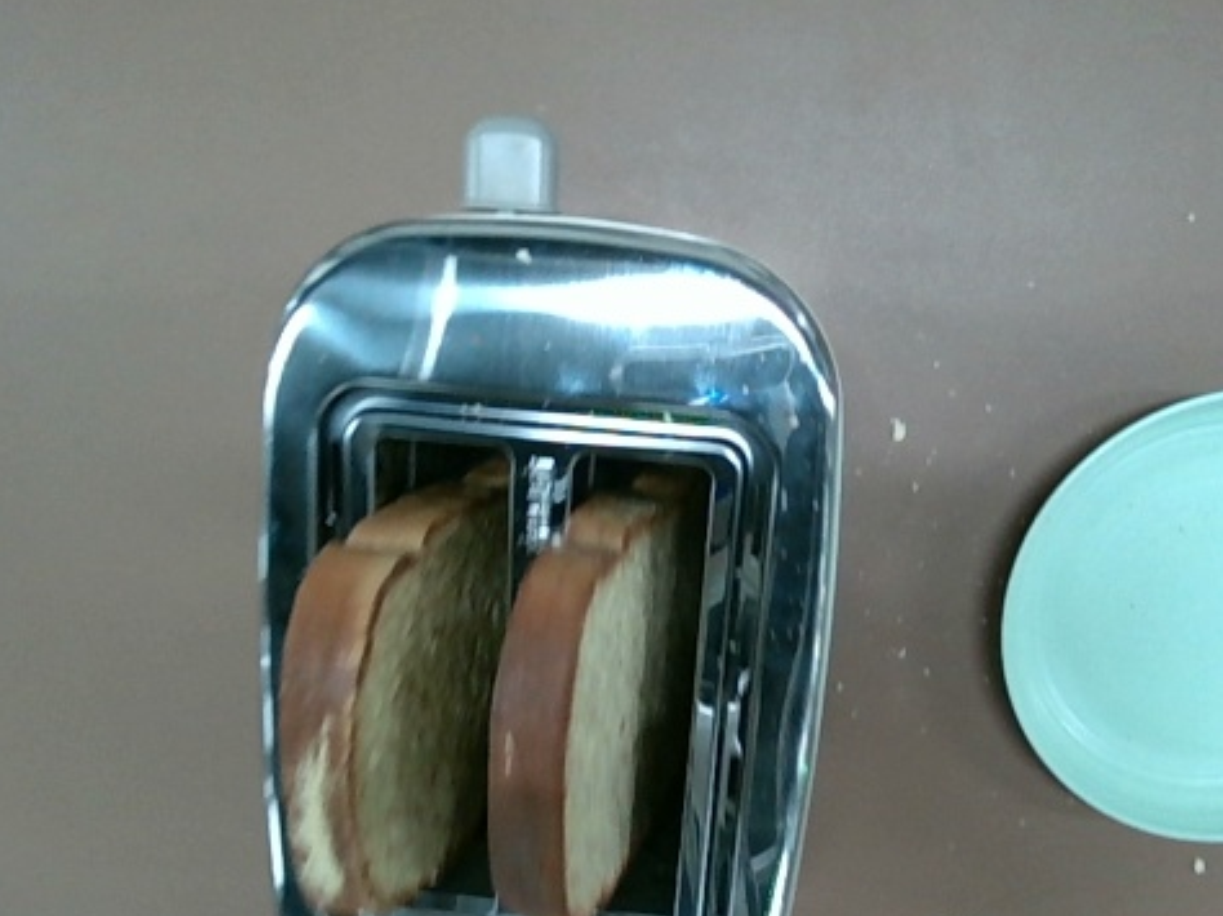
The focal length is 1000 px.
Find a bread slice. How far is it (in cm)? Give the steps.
Pixel: (398, 610)
Endpoints: (362, 911), (411, 496)
Span in the image = sqrt((411 - 362)^2 + (911 - 496)^2) = 418 px
Actual span: about 10.5 cm
Distance from the camera = focal length * actual span / span in the image = 1000 * 10.5 / 418 = 25.1 cm
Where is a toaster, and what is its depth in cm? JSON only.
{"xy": [586, 352], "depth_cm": 24.6}
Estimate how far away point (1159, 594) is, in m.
0.43
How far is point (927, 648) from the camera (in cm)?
45.0
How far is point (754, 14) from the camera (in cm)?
39.4
